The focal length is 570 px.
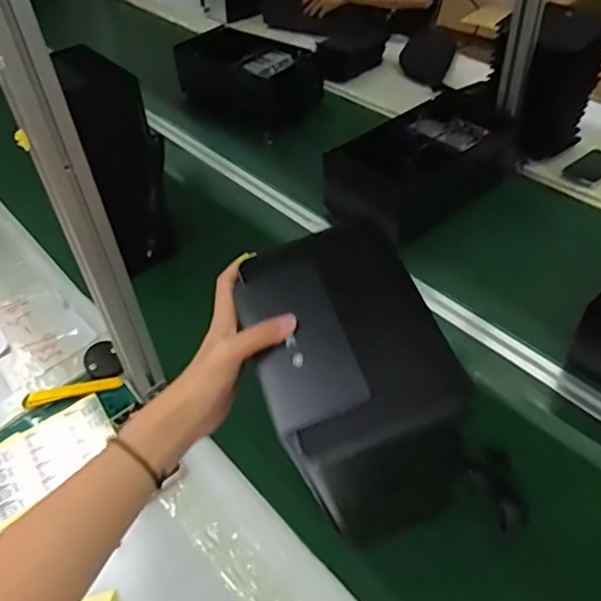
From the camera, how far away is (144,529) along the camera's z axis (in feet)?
2.291

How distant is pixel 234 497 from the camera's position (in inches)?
28.25

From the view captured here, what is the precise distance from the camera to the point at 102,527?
0.391 metres

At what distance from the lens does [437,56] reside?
153.4cm

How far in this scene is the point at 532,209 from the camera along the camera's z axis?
1.063 meters

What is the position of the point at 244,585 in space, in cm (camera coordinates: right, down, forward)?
(-6.2, 31.8, 65.9)

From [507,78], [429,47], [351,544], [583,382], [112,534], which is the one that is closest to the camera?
[112,534]

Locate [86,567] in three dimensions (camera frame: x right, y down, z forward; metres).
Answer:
(-0.140, 0.174, 0.384)

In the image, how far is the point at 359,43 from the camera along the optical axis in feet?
5.021

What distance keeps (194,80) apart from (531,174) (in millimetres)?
870

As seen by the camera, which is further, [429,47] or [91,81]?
[429,47]

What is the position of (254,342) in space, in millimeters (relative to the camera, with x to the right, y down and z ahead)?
(-35, 32, 438)

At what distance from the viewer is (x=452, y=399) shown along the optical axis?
422 mm

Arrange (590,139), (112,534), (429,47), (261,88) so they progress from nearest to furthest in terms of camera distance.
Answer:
(112,534) < (590,139) < (261,88) < (429,47)

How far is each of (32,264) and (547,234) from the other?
0.959 m

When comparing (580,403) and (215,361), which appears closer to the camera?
(215,361)

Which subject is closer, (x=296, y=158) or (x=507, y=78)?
(x=507, y=78)

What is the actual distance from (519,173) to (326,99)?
563 millimetres

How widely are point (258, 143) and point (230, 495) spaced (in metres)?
0.927

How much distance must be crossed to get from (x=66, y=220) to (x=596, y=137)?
1.139 meters

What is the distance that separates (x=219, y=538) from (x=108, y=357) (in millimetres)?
338

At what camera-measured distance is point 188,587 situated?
0.663 meters

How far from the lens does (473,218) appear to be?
3.412 ft
